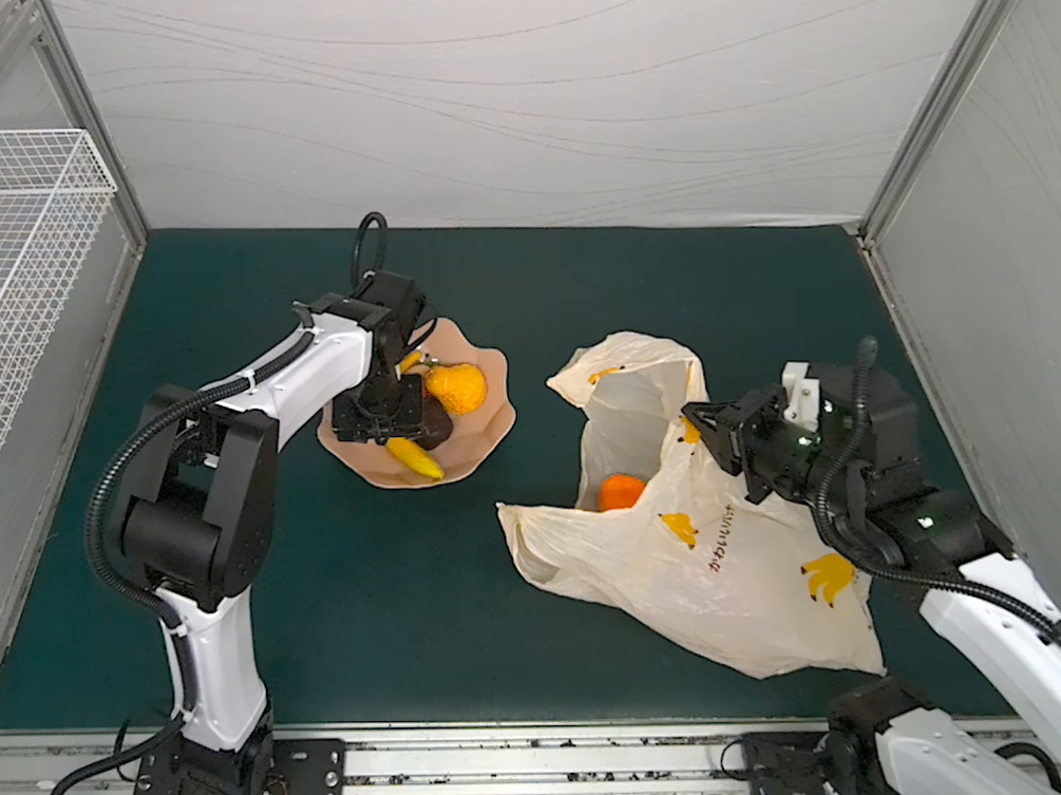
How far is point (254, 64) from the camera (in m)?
1.048
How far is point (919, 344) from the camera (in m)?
1.173
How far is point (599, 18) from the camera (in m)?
0.988
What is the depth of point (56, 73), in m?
1.017
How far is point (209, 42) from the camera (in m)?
1.020
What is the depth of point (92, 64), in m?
1.045
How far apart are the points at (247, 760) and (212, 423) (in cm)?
32.3
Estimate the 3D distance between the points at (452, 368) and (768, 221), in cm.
64.1
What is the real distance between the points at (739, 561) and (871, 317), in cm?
60.6
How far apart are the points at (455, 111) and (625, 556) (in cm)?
66.5
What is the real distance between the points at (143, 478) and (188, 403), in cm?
6.3
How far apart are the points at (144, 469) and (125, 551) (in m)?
0.060
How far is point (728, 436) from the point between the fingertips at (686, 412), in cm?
10.0
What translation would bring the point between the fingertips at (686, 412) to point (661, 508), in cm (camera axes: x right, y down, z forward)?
-4.1, 8.0, -6.5
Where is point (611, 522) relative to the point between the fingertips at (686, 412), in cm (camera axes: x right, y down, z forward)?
-8.9, 9.0, -7.4
